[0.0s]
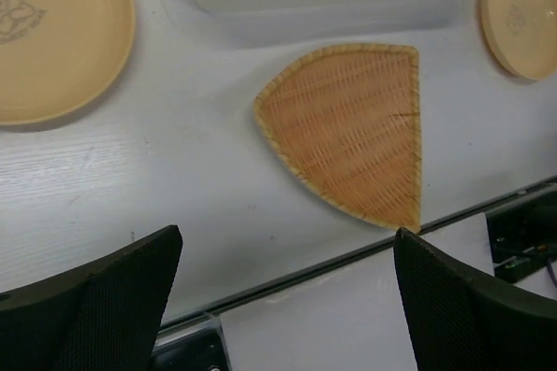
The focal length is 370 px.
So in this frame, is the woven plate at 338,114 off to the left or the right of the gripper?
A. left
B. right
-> B.
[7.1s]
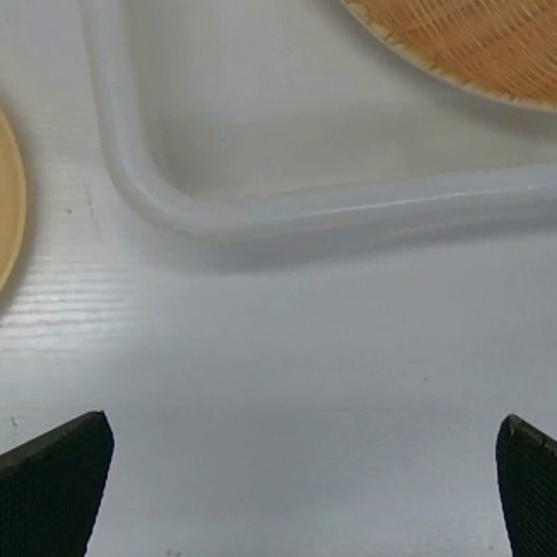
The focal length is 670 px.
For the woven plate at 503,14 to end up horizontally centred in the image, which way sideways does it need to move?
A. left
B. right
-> A.
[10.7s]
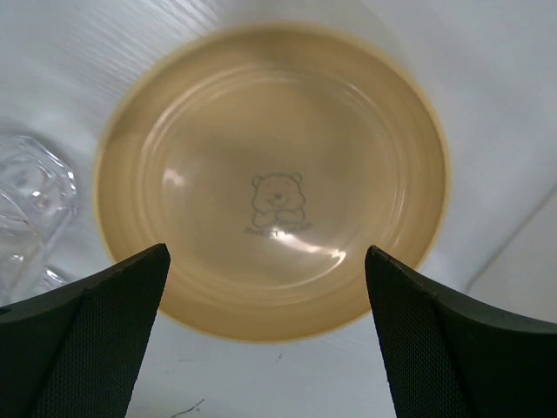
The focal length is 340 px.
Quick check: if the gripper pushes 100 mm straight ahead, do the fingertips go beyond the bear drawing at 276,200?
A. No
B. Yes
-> B.
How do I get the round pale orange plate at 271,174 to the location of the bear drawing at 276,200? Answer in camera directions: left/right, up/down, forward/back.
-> 3 mm to the right / 15 mm down / 9 mm forward
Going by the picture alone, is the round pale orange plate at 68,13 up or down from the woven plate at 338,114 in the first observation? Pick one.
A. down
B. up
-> B.
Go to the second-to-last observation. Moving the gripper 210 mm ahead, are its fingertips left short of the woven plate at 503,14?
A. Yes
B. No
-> A.
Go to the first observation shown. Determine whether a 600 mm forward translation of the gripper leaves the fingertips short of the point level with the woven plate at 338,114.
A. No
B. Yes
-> A.
